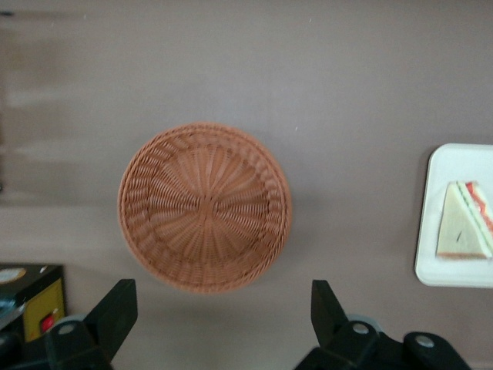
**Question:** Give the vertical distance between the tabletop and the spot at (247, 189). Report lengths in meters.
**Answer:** Its height is 0.017m.

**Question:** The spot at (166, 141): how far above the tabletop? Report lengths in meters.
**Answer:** It's 0.048m up.

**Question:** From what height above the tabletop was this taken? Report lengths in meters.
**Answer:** The camera is at 0.545m.

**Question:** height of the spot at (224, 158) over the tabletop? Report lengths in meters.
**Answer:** It's 0.015m up.

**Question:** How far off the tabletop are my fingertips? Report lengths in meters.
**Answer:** The tips are 0.391m up.

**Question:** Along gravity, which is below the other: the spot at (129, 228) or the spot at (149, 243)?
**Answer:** It's the spot at (149, 243).

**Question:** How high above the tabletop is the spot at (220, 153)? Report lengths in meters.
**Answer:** Its height is 0.015m.

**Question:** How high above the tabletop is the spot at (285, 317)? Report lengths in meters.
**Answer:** It's 0.000m up.

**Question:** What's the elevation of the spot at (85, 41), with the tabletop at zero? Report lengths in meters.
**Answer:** It's 0.000m up.

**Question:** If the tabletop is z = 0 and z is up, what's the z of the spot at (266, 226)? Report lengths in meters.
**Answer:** Its height is 0.026m.

